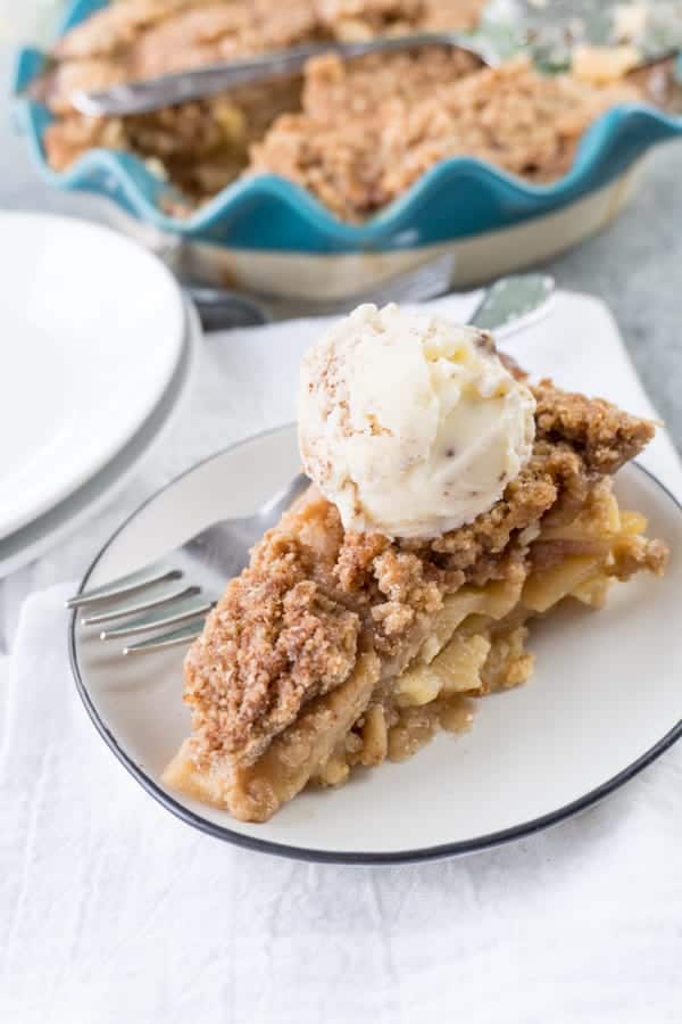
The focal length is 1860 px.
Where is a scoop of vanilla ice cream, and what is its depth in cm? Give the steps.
Position in the image: (409, 421)
Edge pixels: (305, 355), (507, 482)
Apparent size = sqrt((507 - 305)^2 + (482 - 355)^2) = 239 px
Real size: about 5.7 cm
Distance from the camera = focal length * real size / apparent size = 1860 * 5.7 / 239 = 44.4 cm
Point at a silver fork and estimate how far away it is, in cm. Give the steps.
Position in the image: (231, 541)
Edge pixels: (105, 640), (548, 278)
Apparent size = sqrt((548 - 105)^2 + (640 - 278)^2) = 572 px
Real size: about 15.0 cm
Distance from the camera = focal length * real size / apparent size = 1860 * 15.0 / 572 = 48.8 cm
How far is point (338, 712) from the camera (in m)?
0.430
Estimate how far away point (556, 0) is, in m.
0.726
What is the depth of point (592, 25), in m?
0.726
